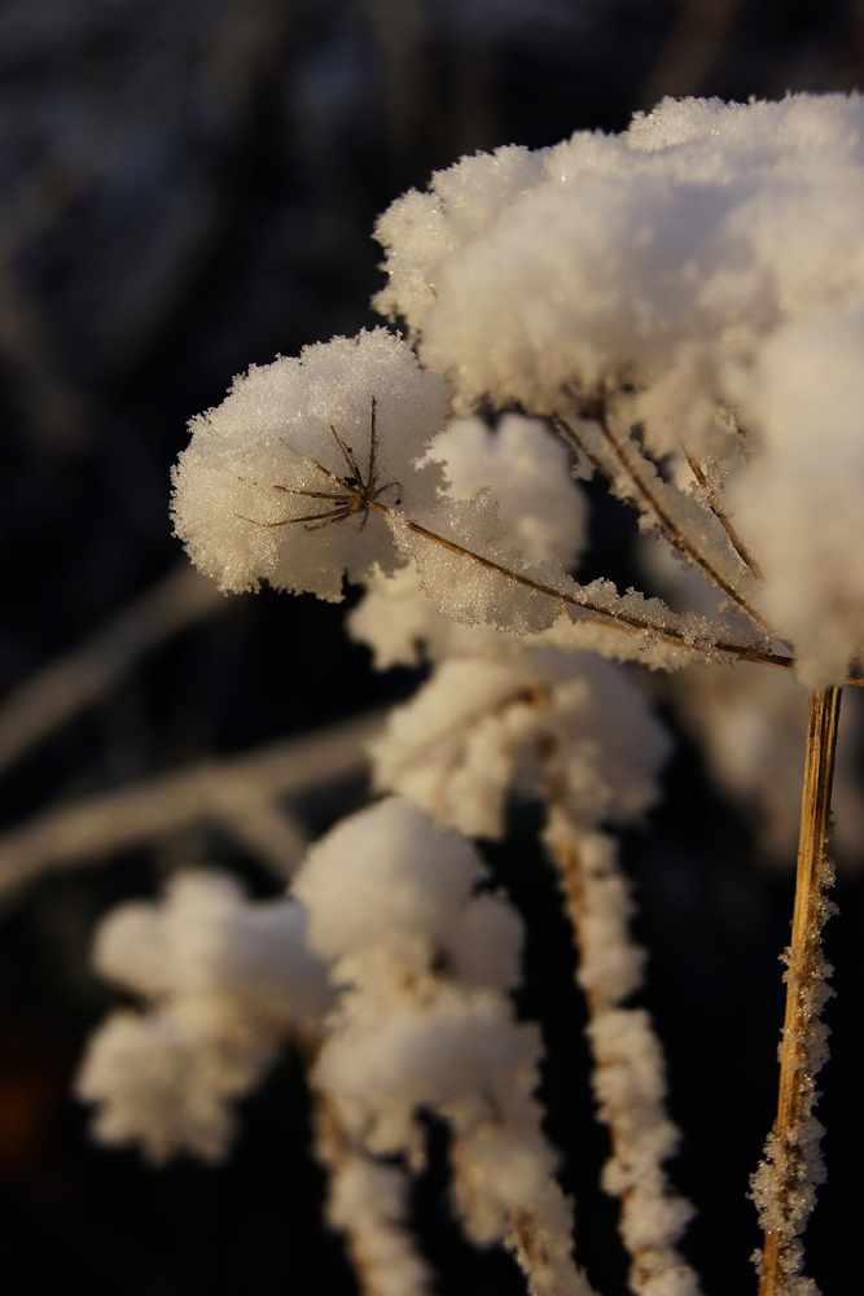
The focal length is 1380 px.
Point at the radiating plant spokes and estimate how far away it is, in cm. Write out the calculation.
Pixel: (347, 484)
Opposite edges: (253, 525), (377, 451)
Size in the image = √((377 − 253)² + (525 − 451)²) = 144 px
Actual size ≈ 1.1 cm
Distance = focal length × actual size / size in the image = 1380 × 1.1 / 144 = 10.5 cm
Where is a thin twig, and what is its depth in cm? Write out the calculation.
Pixel: (722, 516)
Opposite edges: (682, 446), (759, 579)
Size in the image = √((759 − 682)² + (579 − 446)²) = 154 px
Actual size ≈ 1.2 cm
Distance = focal length × actual size / size in the image = 1380 × 1.2 / 154 = 10.8 cm
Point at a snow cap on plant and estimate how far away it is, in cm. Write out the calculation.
Pixel: (308, 465)
Opposite edges: (200, 567), (417, 364)
Size in the image = √((417 − 200)² + (567 − 364)²) = 297 px
Actual size ≈ 2.3 cm
Distance = focal length × actual size / size in the image = 1380 × 2.3 / 297 = 10.7 cm
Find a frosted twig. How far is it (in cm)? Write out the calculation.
Pixel: (652, 499)
Opposite edges: (569, 393), (768, 634)
Size in the image = √((768 − 569)² + (634 − 393)²) = 313 px
Actual size ≈ 2.3 cm
Distance = focal length × actual size / size in the image = 1380 × 2.3 / 313 = 10.1 cm
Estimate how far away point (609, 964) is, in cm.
15.1
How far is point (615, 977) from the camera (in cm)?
15.1
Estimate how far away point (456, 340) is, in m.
0.093
